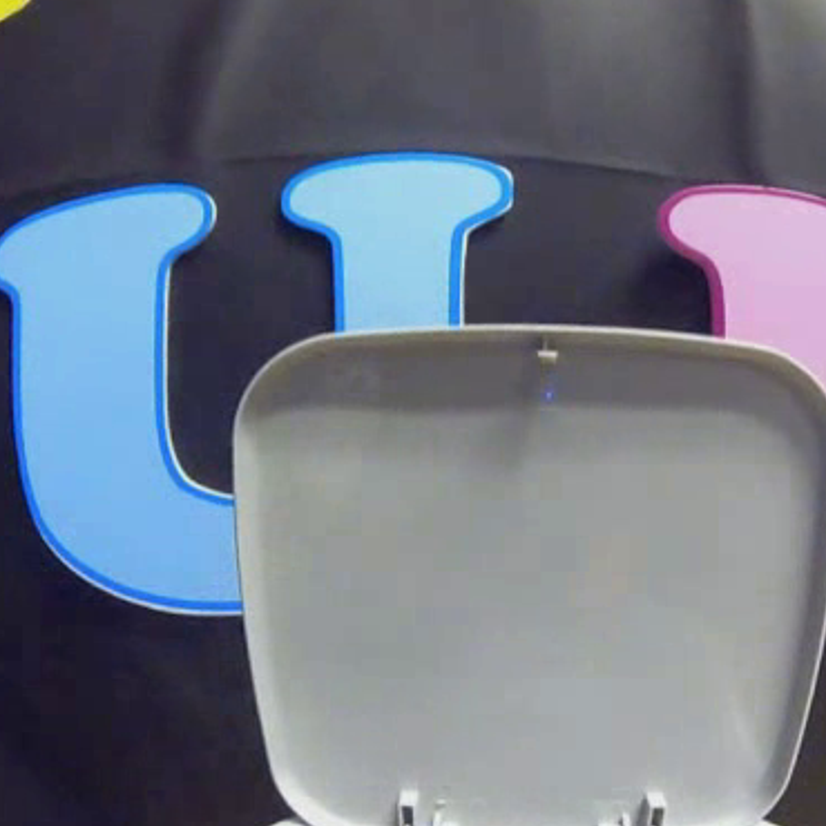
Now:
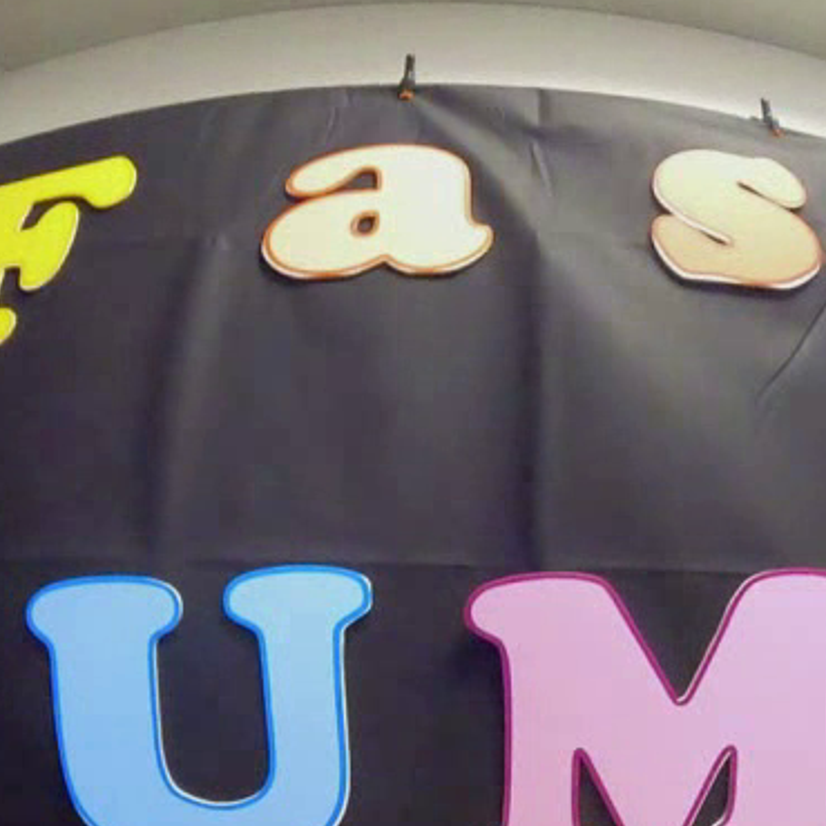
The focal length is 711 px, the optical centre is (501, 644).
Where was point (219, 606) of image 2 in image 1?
[274, 206]
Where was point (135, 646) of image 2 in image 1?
[139, 274]
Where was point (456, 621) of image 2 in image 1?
[643, 234]
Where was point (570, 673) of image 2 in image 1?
[806, 320]
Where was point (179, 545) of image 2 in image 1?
[222, 146]
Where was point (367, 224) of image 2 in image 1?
out of view
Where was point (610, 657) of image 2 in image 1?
out of view
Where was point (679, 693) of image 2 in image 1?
out of view
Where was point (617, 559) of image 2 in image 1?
out of view
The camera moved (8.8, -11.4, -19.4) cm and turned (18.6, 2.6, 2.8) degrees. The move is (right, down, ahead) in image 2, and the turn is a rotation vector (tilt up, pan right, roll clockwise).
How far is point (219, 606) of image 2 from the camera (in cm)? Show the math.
In image 1: (274, 206)
Lens distortion: too large to triangulate
Estimated depth ~ 56.5 cm
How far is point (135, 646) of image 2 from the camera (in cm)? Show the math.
In image 1: (139, 274)
Lens distortion: too large to triangulate
Estimated depth ~ 55.1 cm
